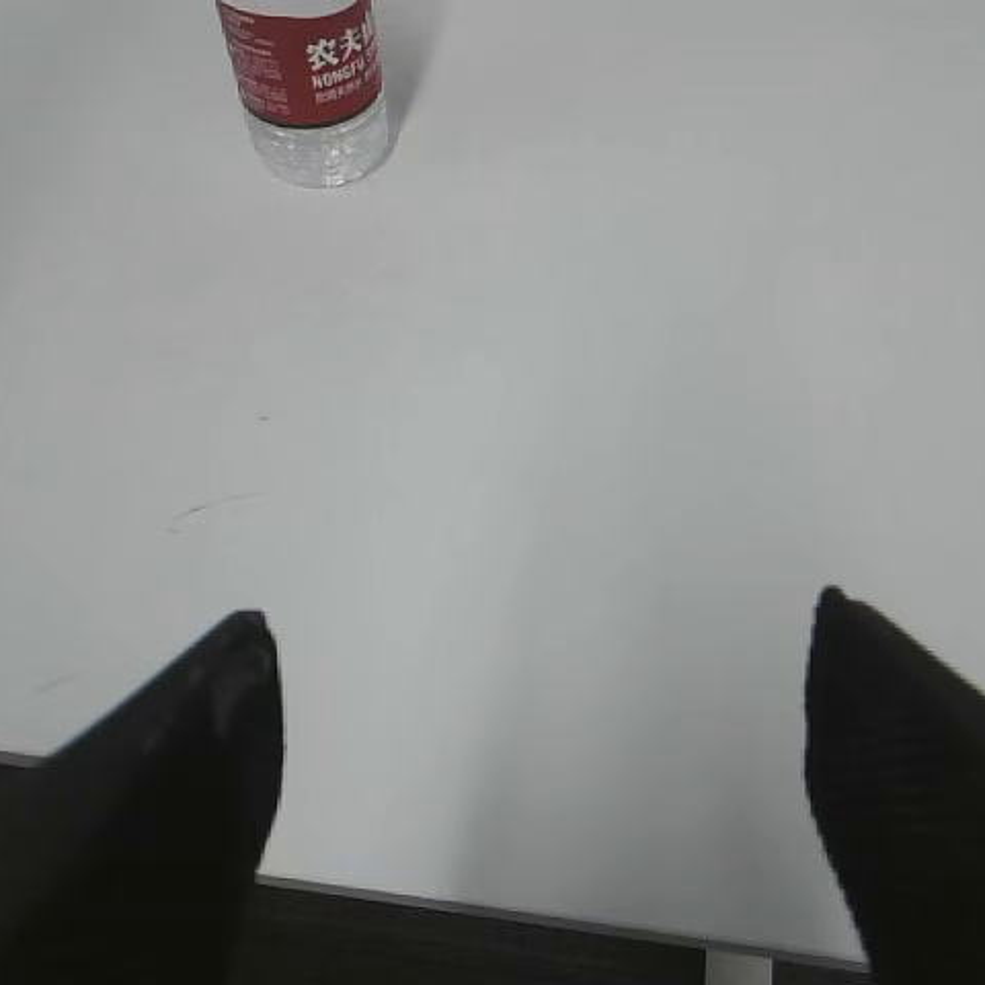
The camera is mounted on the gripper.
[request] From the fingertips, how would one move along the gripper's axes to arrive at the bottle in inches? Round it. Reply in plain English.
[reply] 4 in to the left, 2 in up and 14 in forward, relative to the hand.
